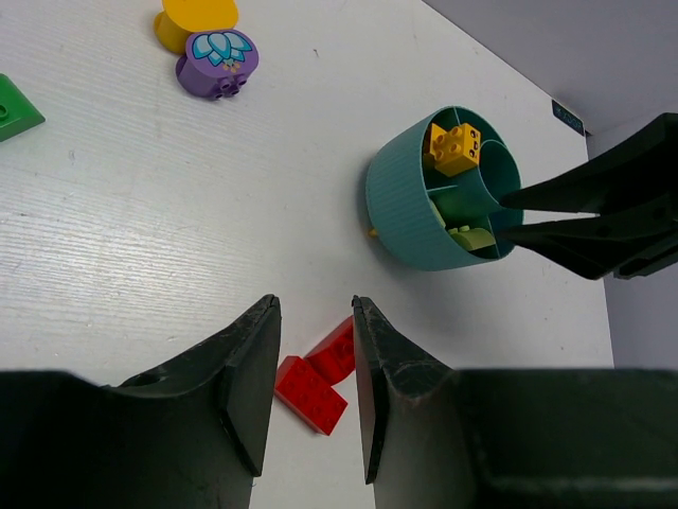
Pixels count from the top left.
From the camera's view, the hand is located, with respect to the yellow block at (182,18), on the right.
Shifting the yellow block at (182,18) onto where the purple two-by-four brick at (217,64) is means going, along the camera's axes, 0.025 m to the right, 0.032 m down and 0.009 m forward.
